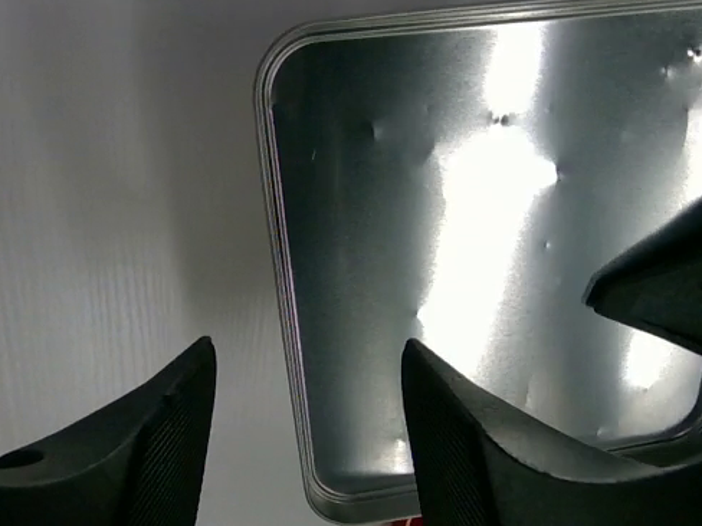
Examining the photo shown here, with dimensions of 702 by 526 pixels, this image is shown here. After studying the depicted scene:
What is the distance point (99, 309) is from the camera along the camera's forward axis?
0.273 m

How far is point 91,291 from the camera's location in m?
0.269

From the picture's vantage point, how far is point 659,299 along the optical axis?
218 mm

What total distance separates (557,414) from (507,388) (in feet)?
0.102

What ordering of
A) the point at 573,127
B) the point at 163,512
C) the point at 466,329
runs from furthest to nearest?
the point at 466,329
the point at 573,127
the point at 163,512

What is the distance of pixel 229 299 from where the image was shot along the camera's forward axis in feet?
1.003

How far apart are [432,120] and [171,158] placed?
14.6 centimetres

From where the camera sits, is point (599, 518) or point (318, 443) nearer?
point (599, 518)

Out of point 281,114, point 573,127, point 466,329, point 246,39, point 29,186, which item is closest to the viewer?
point 281,114

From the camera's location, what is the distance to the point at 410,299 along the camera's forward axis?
0.209m

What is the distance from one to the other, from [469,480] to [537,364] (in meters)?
0.160

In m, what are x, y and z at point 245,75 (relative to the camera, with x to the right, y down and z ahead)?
(-0.054, -0.095, 0.287)

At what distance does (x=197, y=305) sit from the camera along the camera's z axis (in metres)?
0.298

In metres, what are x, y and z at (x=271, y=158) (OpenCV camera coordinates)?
(-0.026, -0.034, 0.184)

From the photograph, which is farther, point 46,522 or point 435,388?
point 435,388

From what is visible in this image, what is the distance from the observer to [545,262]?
0.216 meters

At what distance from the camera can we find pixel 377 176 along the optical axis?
0.189 metres

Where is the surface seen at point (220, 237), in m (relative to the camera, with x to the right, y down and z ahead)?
(-0.069, -0.013, 0.297)

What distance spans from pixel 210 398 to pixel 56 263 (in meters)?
0.170

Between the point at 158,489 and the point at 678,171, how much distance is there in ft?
0.671

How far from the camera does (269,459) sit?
339 mm

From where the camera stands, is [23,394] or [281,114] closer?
[281,114]

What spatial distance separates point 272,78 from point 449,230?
0.079 metres
